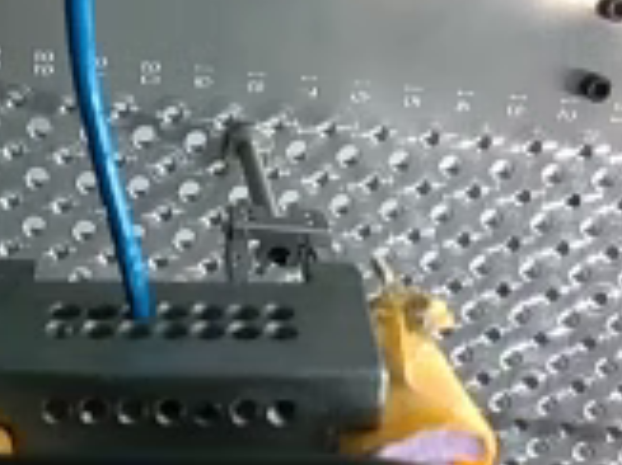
Q1. Need to know how much deeper the point at (452, 352) is than the point at (257, 249).
a. 0.225 meters b. 0.341 meters c. 0.148 meters d. 0.098 meters
A1. c

Q2. I'm wondering how far the point at (452, 352) is from the point at (349, 131).
a. 0.513 meters b. 0.110 meters c. 0.237 meters
A2. b

Q3. distance camera the point at (219, 93)
a. 0.454 meters b. 0.749 meters
A3. a

Q4. How far would I have to move to get from the point at (219, 93) to the point at (379, 89) in a straight line?
a. 0.036 meters b. 0.063 meters
A4. b

Q5. Depth estimate for the point at (349, 131), please.
a. 0.465 meters b. 0.207 meters c. 0.310 meters
A5. a

Q6. Tell me how far into the scene the point at (104, 89) sits, measured from the camera.
a. 0.984 meters b. 0.448 meters c. 2.163 meters d. 0.204 meters
A6. b

Q7. distance camera the point at (379, 89)
a. 0.968 meters b. 0.461 meters
A7. b

